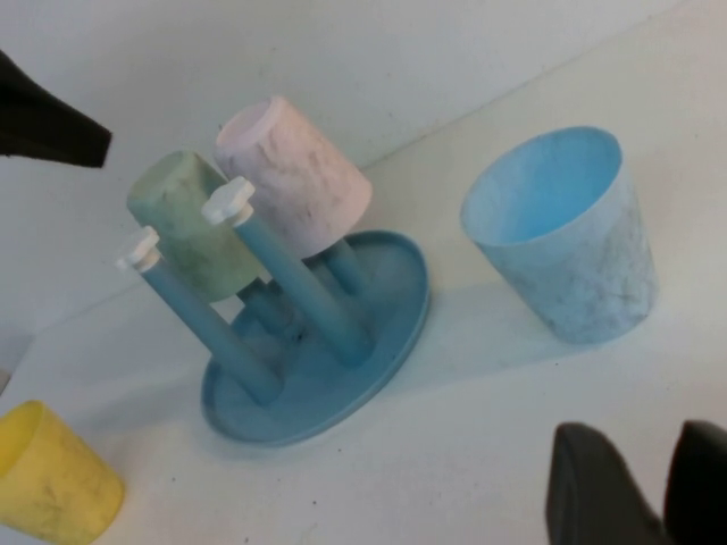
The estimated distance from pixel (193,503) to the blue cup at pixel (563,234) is 29.2 centimeters.
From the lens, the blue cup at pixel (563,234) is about 30.1 centimeters away.
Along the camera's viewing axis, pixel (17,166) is 67.4 centimeters out.
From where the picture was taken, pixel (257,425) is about 46.0 centimeters away.
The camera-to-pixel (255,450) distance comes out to 44.9 centimeters.
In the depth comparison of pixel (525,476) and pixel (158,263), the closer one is pixel (525,476).
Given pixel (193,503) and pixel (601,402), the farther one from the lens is pixel (193,503).
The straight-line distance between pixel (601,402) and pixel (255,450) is 22.3 centimeters.
